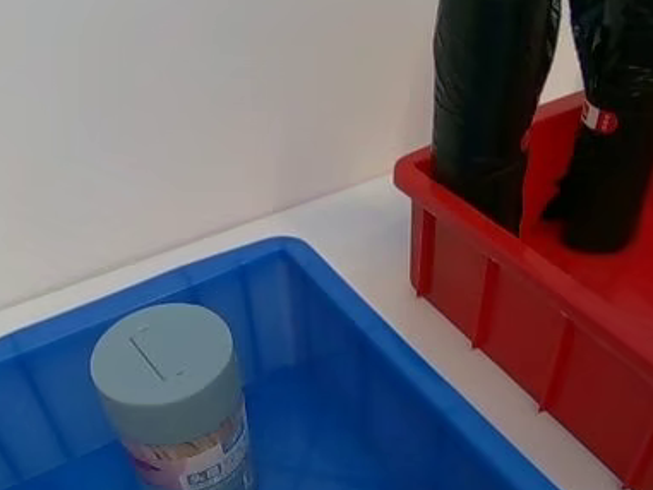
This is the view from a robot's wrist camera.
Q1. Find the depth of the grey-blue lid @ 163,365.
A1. It's about 22.1 centimetres away.

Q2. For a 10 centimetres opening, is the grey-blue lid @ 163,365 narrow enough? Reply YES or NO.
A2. YES

